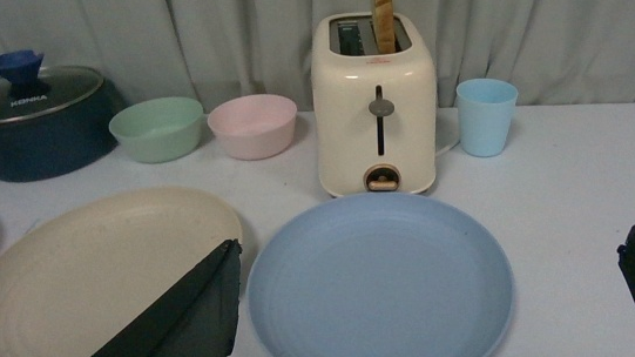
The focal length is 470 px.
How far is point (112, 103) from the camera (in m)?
0.649
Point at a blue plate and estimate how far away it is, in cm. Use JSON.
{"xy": [380, 295], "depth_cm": 40.9}
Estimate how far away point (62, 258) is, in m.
0.456
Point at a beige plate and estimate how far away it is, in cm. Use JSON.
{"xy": [100, 273], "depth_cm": 44.1}
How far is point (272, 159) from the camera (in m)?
0.613
